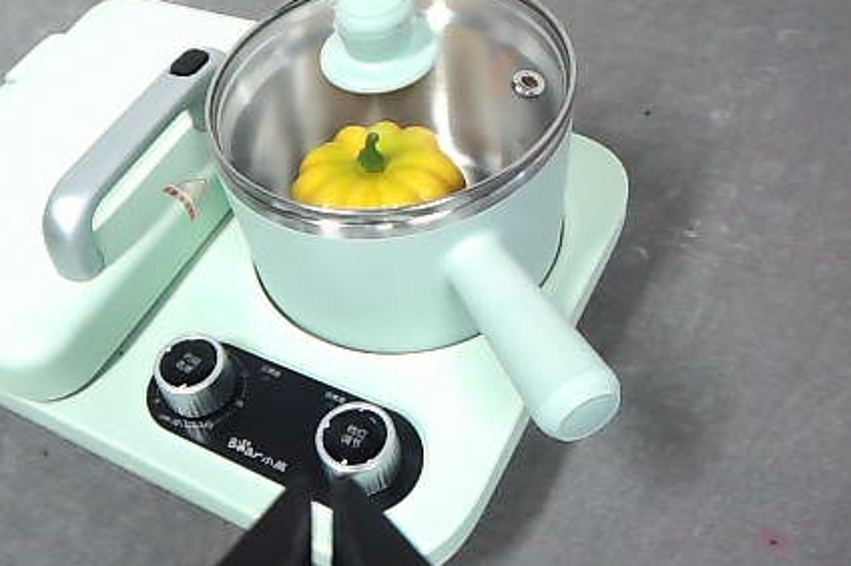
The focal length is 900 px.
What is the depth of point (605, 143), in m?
0.54
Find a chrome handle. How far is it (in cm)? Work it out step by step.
Location: (109, 171)
Edge pixels: (54, 263), (193, 49)
Size in pixels = sqrt((193 - 54)^2 + (263 - 49)^2) = 255 px
Physical size ≈ 12.9 cm
Distance from the camera = focal length * physical size / size in pixels = 900 * 12.9 / 255 = 45.5 cm
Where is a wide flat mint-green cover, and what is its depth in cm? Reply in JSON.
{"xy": [1, 243], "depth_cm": 44.2}
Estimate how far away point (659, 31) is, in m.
0.59
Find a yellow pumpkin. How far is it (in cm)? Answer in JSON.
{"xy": [378, 171], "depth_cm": 39.4}
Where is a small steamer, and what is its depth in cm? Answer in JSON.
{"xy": [402, 265], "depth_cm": 35.5}
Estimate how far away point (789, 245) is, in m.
0.47
